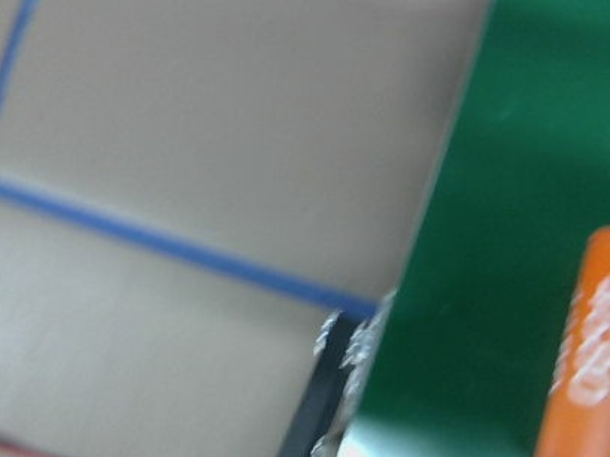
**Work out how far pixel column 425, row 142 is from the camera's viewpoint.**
31.6 cm

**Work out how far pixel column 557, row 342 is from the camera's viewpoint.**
21.8 cm

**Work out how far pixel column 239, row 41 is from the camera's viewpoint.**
35.0 cm

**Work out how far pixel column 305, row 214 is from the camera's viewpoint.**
32.6 cm

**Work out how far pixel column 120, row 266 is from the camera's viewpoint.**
34.7 cm

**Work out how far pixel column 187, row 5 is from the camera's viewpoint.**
36.1 cm

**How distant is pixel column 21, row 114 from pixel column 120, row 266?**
10.1 cm

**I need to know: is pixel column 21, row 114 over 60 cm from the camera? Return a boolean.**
false

